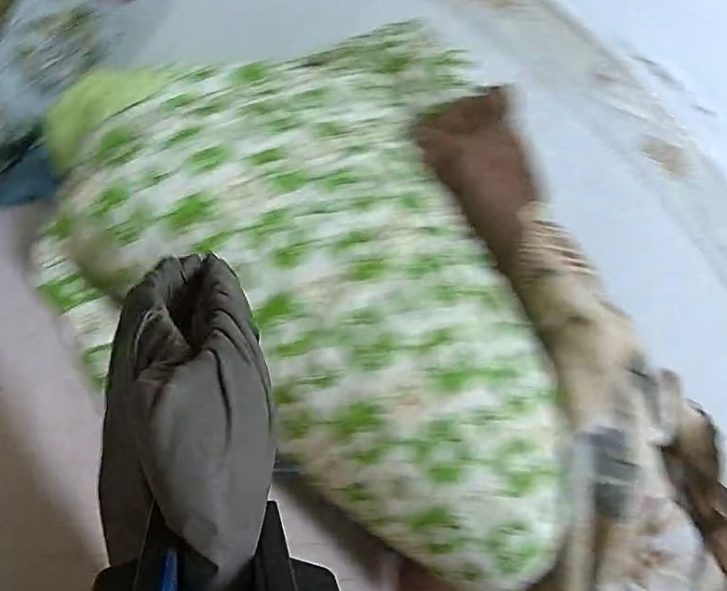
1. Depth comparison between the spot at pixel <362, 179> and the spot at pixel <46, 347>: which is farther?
The spot at pixel <362, 179> is the farther one.
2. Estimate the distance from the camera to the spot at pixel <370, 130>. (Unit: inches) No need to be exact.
Approximately 21 inches.
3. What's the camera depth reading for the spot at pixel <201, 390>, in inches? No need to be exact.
It's 4 inches away.
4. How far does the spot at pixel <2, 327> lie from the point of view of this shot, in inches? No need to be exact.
The camera is 15 inches from the spot at pixel <2, 327>.
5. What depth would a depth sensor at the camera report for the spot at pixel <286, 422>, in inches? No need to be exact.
The depth is 16 inches.
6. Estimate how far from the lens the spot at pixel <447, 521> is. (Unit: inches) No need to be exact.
I'd say 15 inches.
